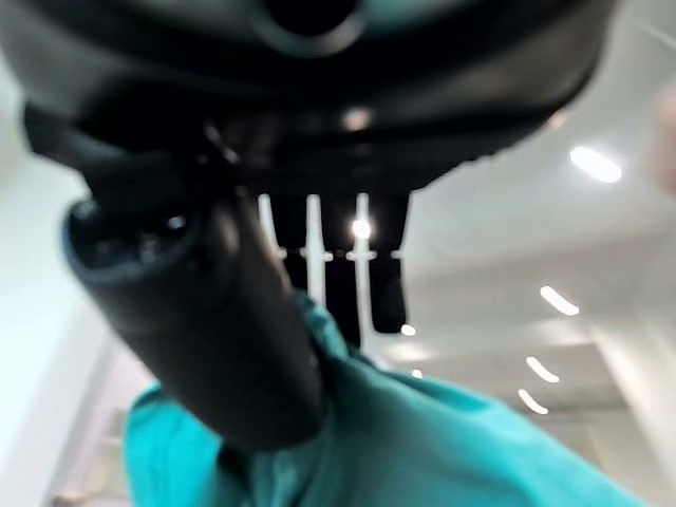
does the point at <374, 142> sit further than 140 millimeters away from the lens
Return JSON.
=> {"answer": false}
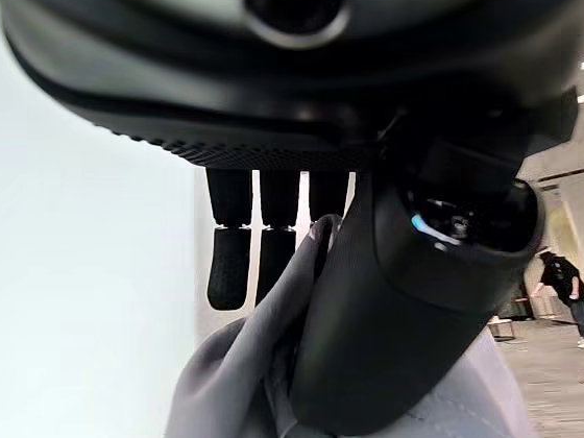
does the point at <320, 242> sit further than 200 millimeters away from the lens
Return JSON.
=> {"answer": false}
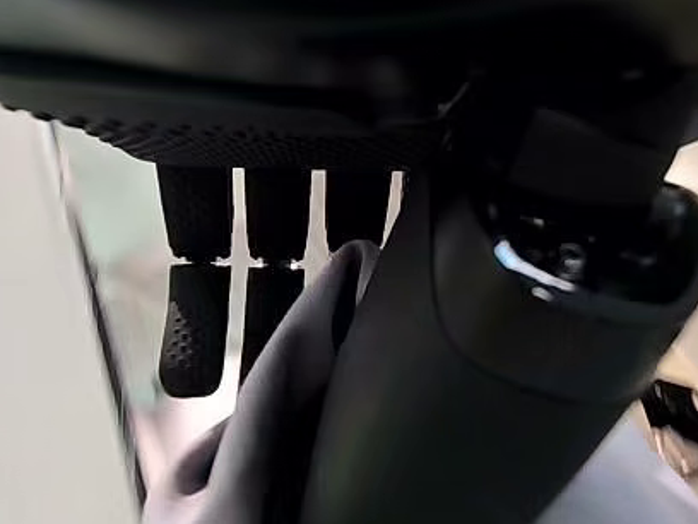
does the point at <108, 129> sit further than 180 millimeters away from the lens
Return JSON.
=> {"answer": false}
